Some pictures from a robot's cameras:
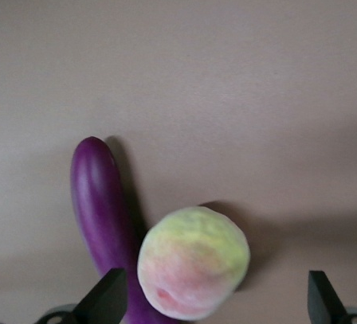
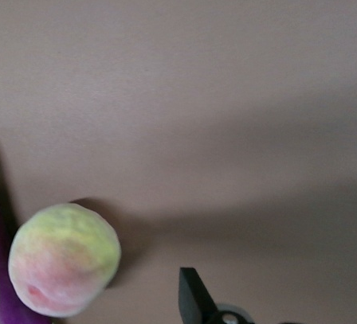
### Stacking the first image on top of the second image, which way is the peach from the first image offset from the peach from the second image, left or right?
Right.

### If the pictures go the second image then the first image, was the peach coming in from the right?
No.

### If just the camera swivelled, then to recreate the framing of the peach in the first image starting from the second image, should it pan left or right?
Left.

